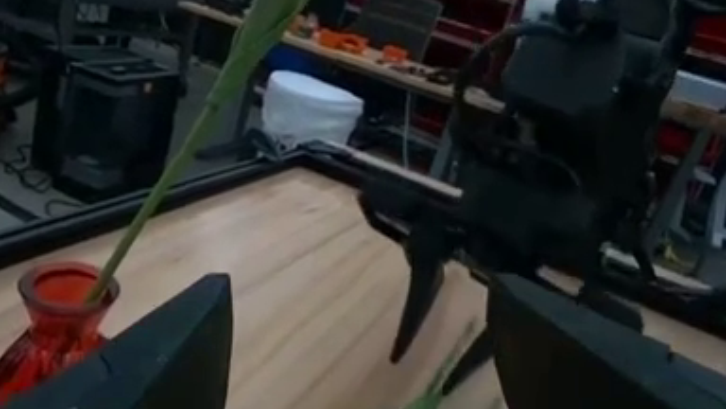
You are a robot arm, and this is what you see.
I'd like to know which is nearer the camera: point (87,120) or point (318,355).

point (318,355)

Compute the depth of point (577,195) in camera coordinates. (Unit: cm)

35.4 cm

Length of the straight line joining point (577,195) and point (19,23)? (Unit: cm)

382.4 cm

